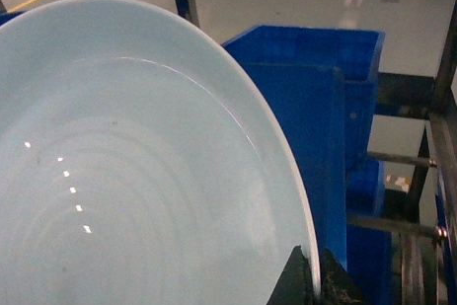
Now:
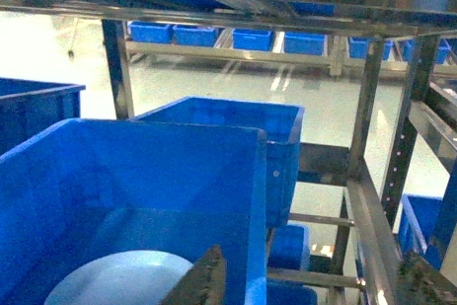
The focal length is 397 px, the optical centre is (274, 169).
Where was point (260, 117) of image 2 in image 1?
[333, 45]
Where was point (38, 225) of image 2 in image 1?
hidden
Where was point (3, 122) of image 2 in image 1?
hidden
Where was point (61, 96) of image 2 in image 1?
hidden
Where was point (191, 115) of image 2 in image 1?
[261, 47]
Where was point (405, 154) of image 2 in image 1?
out of view
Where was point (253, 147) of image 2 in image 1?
[328, 90]
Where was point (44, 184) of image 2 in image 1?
hidden
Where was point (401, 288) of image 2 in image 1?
on the gripper
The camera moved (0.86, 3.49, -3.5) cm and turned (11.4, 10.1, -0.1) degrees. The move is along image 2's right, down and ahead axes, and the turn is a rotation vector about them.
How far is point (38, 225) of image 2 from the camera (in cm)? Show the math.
In image 1: hidden, so can't triangulate
Depth by eye ≈ 55.3 cm
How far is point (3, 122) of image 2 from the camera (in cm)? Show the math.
In image 1: hidden, so can't triangulate
Depth by eye ≈ 85.7 cm
